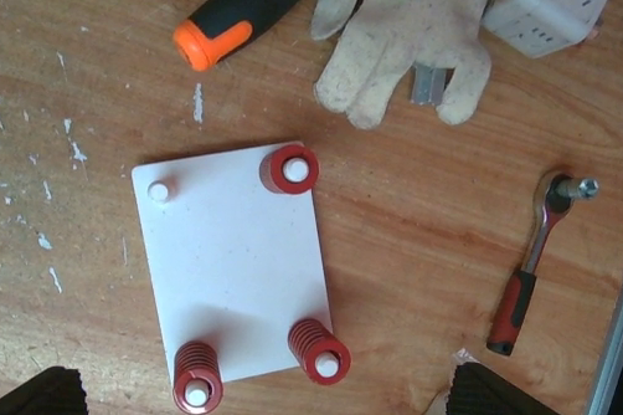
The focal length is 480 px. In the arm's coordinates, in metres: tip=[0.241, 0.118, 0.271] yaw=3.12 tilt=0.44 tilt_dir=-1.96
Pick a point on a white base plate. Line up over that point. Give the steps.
White base plate: pixel (232, 247)
Going straight down, the gripper lands at: (213, 249)
Gap right in the picture ~ 0.013 m
Gap up in the picture ~ 0.000 m
Picture right, in the arm's axes = (cos(yaw), sin(yaw)) = (cos(3.12), sin(3.12)) = (-1.000, 0.022)
Picture up, in the arm's axes = (-sin(yaw), cos(yaw)) = (-0.022, -1.000)
Move = gap right * picture right + gap up * picture up = 0.013 * (-1.000, 0.022) + 0.000 * (-0.022, -1.000) = (-0.013, 0.000) m
New position = tip + move = (0.241, 0.118) + (-0.013, 0.000) = (0.228, 0.118) m
Distance to move = sqrt((-0.013)**2 + 0.000**2) = 0.013 m
Lined up already (within 0.02 m)? 0.013 < 0.02, so yes
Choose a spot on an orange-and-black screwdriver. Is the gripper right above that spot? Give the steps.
Orange-and-black screwdriver: pixel (232, 19)
Going straight down, the gripper lands at: (213, 249)
Gap right in the picture ~ 0.013 m
Gap up in the picture ~ 0.148 m
Picture right, in the arm's axes = (cos(yaw), sin(yaw)) = (cos(3.12), sin(3.12)) = (-1.000, 0.022)
Picture up, in the arm's axes = (-sin(yaw), cos(yaw)) = (-0.022, -1.000)
Move = gap right * picture right + gap up * picture up = 0.013 * (-1.000, 0.022) + 0.148 * (-0.022, -1.000) = (-0.016, -0.148) m
New position = tip + move = (0.241, 0.118) + (-0.016, -0.148) = (0.225, -0.030) m
Distance to move = sqrt((-0.016)**2 + (-0.148)**2) = 0.149 m
Lined up (within 0.02 m)? 0.149 >= 0.02, so no
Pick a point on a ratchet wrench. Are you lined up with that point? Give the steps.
Ratchet wrench: pixel (557, 191)
Going straight down, the gripper lands at: (213, 249)
Gap right in the picture ~ 0.265 m
Gap up in the picture ~ 0.037 m
Picture right, in the arm's axes = (cos(yaw), sin(yaw)) = (cos(3.12), sin(3.12)) = (-1.000, 0.022)
Picture up, in the arm's axes = (-sin(yaw), cos(yaw)) = (-0.022, -1.000)
Move = gap right * picture right + gap up * picture up = 0.265 * (-1.000, 0.022) + 0.037 * (-0.022, -1.000) = (-0.266, -0.031) m
New position = tip + move = (0.241, 0.118) + (-0.266, -0.031) = (-0.025, 0.087) m
Distance to move = sqrt((-0.266)**2 + (-0.031)**2) = 0.268 m
Lined up (within 0.02 m)? 0.268 >= 0.02, so no
